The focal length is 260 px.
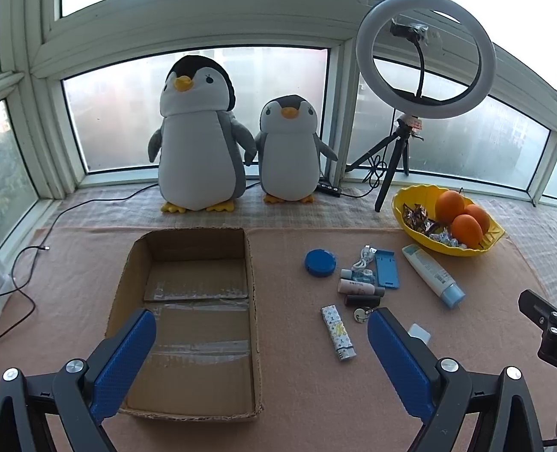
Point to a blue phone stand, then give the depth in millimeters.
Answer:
(386, 269), 410 millimeters

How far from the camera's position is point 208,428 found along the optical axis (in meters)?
0.219

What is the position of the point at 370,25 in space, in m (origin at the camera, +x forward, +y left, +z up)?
(0.300, -0.147, 0.307)

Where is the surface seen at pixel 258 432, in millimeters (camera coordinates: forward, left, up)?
(221, 18, -223)

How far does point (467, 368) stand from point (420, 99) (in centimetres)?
46.3

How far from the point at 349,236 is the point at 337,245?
38mm

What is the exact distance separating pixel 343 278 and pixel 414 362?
333mm

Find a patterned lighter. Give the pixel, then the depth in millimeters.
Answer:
[338, 331], 317 millimeters

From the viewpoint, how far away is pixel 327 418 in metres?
0.236

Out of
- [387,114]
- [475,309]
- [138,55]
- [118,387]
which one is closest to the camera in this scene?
[118,387]

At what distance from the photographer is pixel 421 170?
0.658 metres

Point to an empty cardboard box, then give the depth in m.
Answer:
(130,275), 0.315 m

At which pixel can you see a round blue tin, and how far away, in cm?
(320, 263), 40.4 cm

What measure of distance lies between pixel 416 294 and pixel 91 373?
1.409ft

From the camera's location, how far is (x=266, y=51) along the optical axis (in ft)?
1.473

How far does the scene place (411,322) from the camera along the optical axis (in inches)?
13.22

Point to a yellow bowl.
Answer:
[404, 207]

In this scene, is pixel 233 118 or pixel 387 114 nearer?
pixel 233 118

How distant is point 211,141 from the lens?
1.451 feet

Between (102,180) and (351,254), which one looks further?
(102,180)

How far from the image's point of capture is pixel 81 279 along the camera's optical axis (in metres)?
0.355

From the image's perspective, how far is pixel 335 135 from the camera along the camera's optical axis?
540 millimetres
